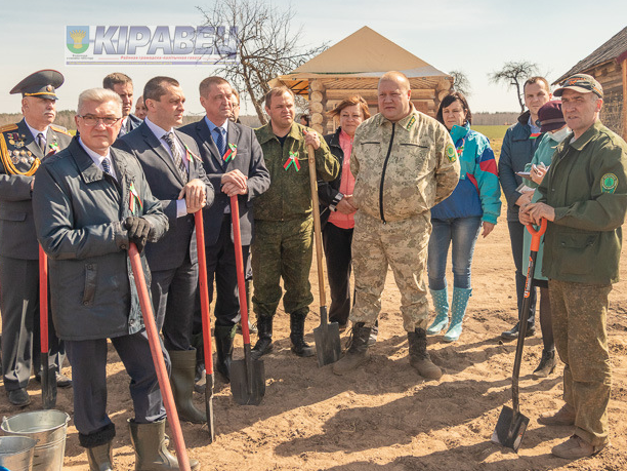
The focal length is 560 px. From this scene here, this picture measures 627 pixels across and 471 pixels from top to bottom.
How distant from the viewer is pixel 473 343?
5.61 metres

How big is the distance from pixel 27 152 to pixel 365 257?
2.90 m

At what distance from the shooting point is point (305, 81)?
14.1m

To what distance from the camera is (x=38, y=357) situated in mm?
4828

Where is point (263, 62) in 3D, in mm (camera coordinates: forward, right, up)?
(16317, -1439, 5012)

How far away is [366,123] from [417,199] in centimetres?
85

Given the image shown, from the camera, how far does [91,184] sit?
9.96ft

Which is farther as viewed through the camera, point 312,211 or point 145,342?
point 312,211

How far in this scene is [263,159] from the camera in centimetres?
502

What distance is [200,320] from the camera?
15.1ft

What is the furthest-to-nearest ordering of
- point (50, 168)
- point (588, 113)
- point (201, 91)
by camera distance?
point (201, 91) > point (588, 113) > point (50, 168)

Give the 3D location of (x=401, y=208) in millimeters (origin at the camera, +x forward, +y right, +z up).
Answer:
(4580, 710, 216)

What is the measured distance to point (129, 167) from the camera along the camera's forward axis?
3280mm

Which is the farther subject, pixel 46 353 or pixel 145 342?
pixel 46 353

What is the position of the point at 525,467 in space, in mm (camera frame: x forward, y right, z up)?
(3472, 1298, -1421)

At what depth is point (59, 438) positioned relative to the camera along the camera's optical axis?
3224 mm

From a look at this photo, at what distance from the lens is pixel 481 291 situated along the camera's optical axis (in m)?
7.33

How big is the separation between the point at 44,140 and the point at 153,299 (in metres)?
1.87

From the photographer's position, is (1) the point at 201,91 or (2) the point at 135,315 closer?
(2) the point at 135,315

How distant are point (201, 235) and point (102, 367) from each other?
42.2 inches

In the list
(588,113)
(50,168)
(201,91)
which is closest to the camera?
(50,168)

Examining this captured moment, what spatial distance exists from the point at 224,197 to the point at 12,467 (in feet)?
7.85

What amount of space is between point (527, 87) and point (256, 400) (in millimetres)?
3792
